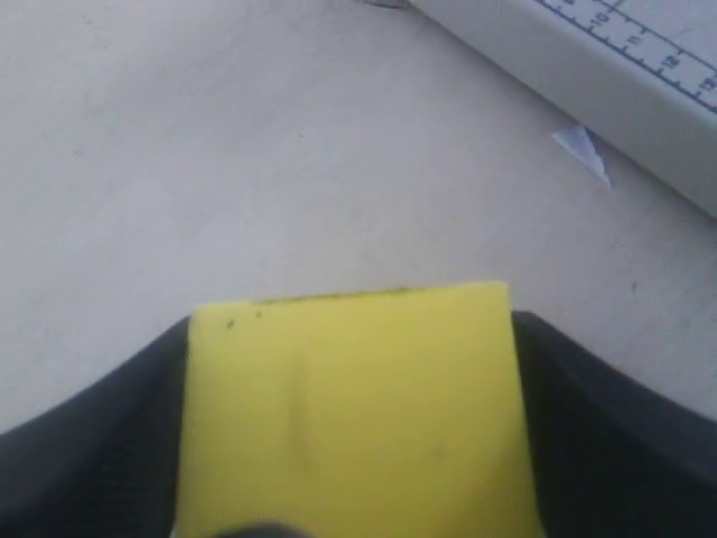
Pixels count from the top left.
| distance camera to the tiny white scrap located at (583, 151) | 170 millimeters. |
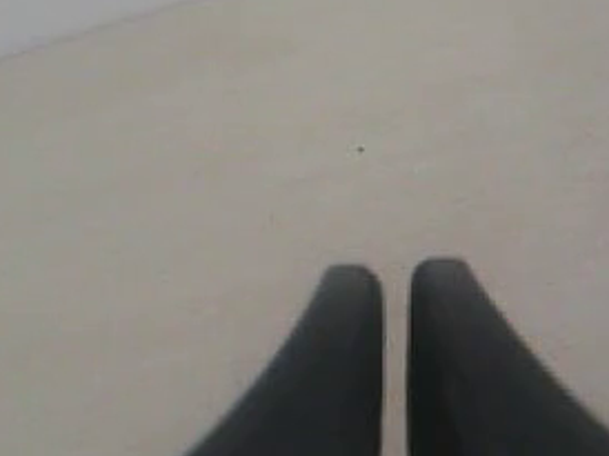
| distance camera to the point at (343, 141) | 496 millimeters. |
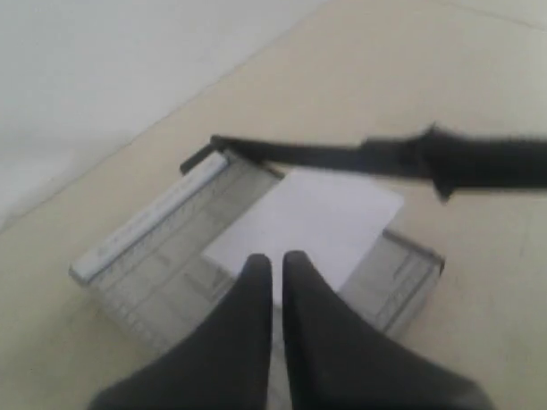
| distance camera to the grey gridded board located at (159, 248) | 358 millimeters. |
